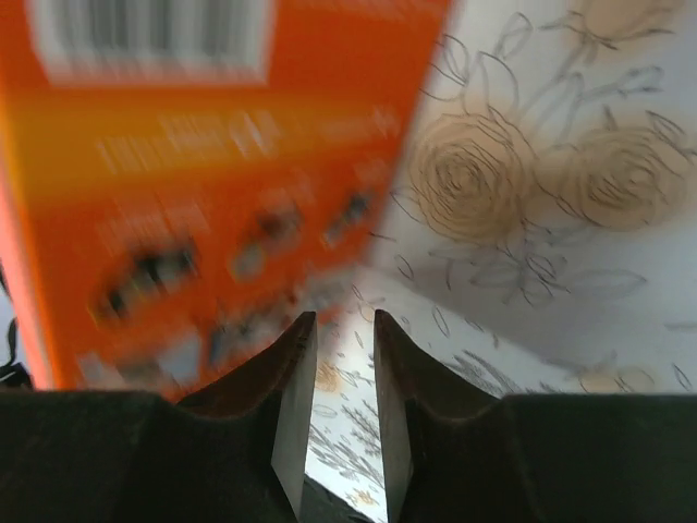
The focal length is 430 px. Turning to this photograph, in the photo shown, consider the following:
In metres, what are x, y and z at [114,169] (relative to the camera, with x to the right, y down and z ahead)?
(-0.040, -0.017, 0.073)

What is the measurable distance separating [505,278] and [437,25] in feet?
0.253

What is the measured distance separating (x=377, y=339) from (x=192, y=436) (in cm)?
9.3

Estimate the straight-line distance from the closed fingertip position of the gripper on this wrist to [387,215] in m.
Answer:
0.041

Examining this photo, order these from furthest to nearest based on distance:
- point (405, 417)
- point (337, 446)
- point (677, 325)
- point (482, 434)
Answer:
point (337, 446)
point (677, 325)
point (405, 417)
point (482, 434)

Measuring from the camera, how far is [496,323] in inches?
5.81

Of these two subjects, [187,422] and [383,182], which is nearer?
[187,422]

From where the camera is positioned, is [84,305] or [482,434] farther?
[84,305]

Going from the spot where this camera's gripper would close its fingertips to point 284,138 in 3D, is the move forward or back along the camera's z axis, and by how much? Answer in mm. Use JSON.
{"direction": "back", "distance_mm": 51}

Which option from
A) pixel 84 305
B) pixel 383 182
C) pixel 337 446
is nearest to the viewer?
pixel 84 305

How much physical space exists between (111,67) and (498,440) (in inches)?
2.82

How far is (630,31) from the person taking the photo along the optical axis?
92 mm

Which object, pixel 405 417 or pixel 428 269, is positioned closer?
pixel 405 417

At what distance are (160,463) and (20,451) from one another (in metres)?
0.010

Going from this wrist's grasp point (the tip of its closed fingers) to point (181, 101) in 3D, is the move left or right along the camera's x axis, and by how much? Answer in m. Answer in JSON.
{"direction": "left", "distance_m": 0.028}

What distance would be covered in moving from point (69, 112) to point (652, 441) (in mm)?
80

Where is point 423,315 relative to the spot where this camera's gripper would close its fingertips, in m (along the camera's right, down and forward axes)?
(0.030, 0.000, 0.018)

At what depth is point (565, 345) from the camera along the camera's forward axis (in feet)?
0.444

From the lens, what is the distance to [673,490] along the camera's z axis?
0.096ft

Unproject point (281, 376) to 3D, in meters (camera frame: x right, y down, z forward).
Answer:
(-0.014, 0.023, 0.088)

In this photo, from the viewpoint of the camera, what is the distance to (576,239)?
0.389ft

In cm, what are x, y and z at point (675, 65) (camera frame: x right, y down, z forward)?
(7.0, -4.3, 9.0)

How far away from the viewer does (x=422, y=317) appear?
168 millimetres

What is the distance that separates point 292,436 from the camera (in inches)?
3.45

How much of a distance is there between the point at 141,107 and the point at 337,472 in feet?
0.849

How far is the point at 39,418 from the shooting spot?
33 mm

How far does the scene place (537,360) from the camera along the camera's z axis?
0.473ft
